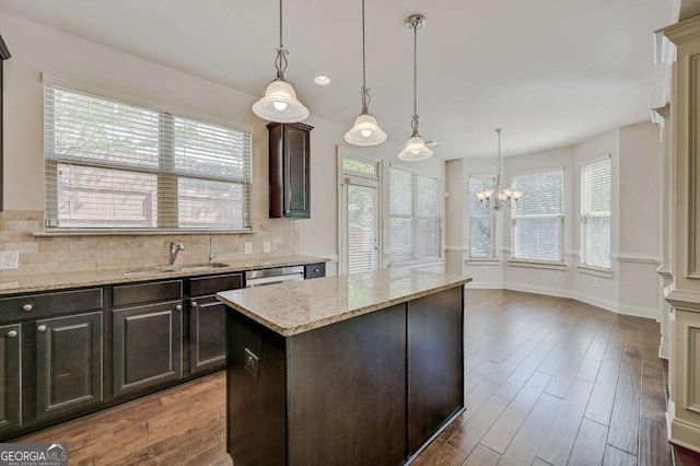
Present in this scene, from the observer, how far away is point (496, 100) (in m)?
3.72

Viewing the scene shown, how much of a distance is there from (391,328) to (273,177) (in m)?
2.58

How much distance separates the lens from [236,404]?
5.26 feet

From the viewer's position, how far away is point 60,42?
2479 mm

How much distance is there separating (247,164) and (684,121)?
3.65 metres

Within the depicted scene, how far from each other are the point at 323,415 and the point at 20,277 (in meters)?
2.49

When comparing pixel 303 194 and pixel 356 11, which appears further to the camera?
pixel 303 194

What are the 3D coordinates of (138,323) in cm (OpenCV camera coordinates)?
(-163, 69, 234)

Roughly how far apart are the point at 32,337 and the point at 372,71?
3.40 metres

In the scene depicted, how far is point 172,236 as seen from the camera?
3002mm

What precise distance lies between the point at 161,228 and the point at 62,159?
2.89 ft

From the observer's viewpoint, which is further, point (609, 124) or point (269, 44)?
point (609, 124)

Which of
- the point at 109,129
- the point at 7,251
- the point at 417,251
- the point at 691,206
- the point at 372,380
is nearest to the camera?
the point at 372,380

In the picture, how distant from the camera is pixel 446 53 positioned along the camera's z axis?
2.72 meters

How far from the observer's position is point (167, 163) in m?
2.98

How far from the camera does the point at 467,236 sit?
265 inches

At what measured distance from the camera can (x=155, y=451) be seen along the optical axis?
183 cm

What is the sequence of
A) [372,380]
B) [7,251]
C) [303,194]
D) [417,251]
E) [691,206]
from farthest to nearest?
[417,251]
[303,194]
[7,251]
[691,206]
[372,380]

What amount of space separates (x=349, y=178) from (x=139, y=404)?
356 centimetres

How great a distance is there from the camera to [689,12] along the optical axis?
1.85 metres

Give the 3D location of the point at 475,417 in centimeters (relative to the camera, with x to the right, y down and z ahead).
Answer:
(89, 132, 218)

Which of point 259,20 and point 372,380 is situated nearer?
point 372,380

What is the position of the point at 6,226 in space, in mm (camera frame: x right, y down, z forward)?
(-2552, -45, 2262)
